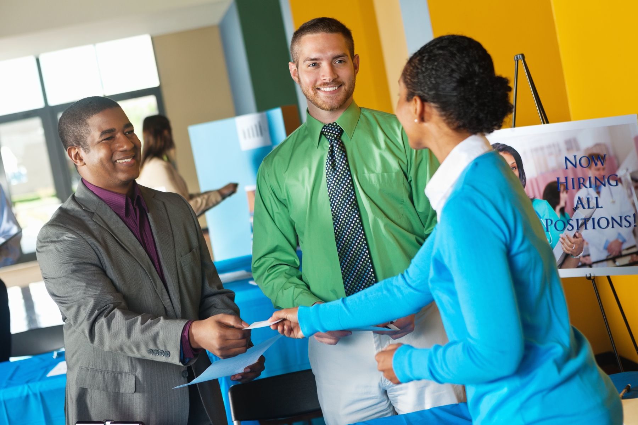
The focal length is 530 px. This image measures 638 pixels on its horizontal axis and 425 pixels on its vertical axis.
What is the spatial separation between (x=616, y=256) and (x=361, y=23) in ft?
9.61

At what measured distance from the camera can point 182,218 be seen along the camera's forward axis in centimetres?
174

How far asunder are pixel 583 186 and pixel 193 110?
8.29 m

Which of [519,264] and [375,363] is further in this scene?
[375,363]

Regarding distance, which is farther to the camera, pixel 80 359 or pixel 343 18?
pixel 343 18

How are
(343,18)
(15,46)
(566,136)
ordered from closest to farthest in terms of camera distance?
1. (566,136)
2. (343,18)
3. (15,46)

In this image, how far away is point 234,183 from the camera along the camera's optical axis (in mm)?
4191

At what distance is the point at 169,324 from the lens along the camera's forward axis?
1.45 m

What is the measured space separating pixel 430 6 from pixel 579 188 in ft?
4.43

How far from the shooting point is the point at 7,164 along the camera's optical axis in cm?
971

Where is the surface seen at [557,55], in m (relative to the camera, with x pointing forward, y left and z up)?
(3.07, -1.37, 0.91)

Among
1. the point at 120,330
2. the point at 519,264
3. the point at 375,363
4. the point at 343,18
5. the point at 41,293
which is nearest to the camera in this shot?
the point at 519,264

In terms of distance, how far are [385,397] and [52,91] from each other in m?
9.86

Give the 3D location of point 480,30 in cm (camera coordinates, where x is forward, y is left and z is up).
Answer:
(303, -92, 104)

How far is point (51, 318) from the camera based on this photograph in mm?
7027

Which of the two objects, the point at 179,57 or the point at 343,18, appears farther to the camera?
the point at 179,57

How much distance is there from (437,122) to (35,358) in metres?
2.69

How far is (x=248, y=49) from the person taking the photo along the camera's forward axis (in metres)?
6.25

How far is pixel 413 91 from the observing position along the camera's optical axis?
3.55 ft

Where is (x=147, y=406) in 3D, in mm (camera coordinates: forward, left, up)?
(1509, 485, -551)

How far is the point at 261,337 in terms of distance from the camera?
9.14 feet

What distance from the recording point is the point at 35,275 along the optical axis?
934 centimetres

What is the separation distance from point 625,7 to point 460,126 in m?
1.85
